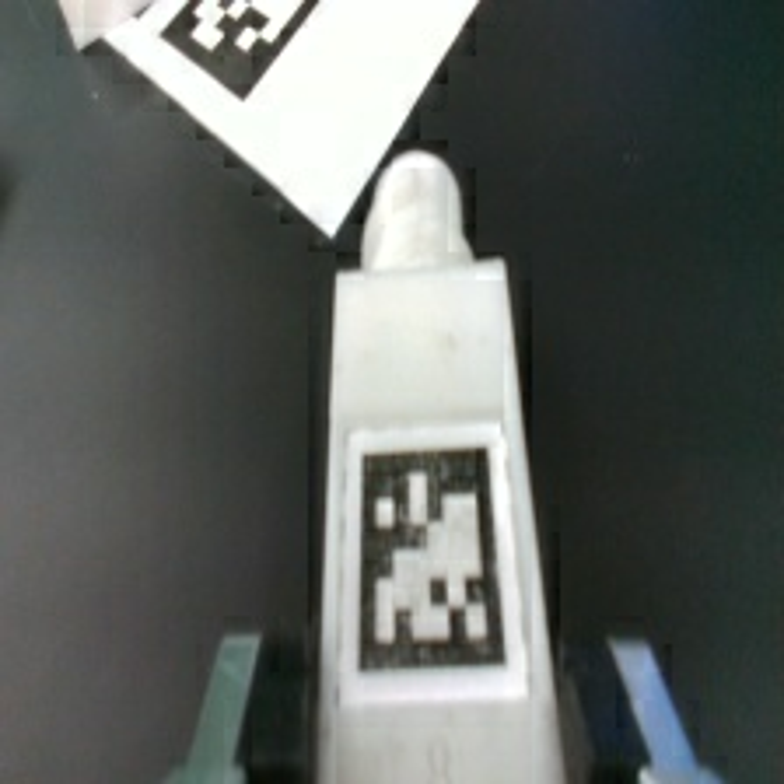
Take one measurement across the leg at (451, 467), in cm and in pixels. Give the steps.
Real size ≈ 2.7 cm
Endpoints: (327, 467), (526, 467)
Apparent size = 526 - 327 = 199 px
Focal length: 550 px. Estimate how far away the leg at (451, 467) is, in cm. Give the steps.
Distance = focal length * real size / apparent size = 550 * 2.7 / 199 = 7.5 cm
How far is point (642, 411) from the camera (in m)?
0.119
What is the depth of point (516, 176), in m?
0.151
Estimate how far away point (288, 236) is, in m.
0.154
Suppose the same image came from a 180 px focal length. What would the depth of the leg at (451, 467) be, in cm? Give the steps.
Distance = focal length * real size / apparent size = 180 * 2.7 / 199 = 2.4 cm
